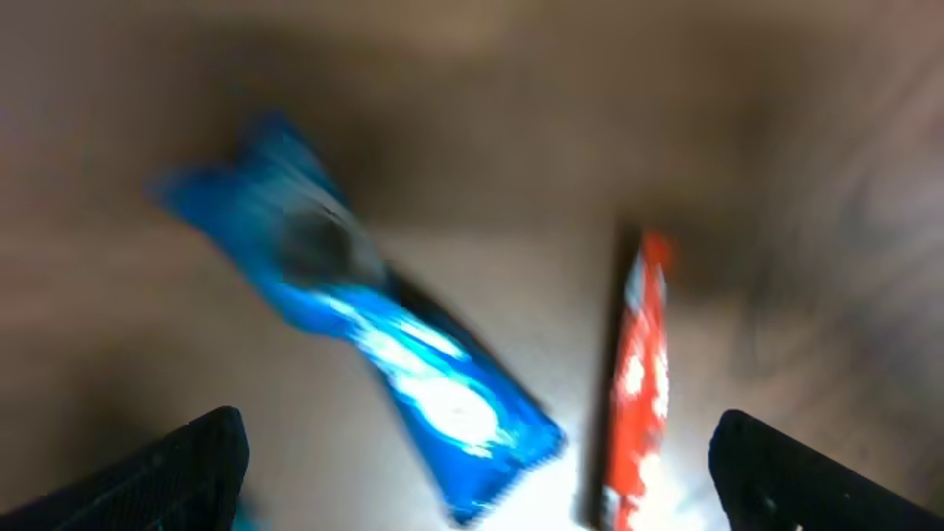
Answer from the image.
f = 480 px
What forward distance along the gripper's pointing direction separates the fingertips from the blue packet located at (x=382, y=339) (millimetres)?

Approximately 81 millimetres.

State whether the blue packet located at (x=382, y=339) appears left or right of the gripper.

I'd say left.

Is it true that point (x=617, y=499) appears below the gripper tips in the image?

Yes.

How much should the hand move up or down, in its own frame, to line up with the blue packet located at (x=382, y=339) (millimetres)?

It's 33 millimetres down in the gripper's frame.

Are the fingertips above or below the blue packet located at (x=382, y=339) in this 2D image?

In the 2D image, the fingertips are below the blue packet located at (x=382, y=339).

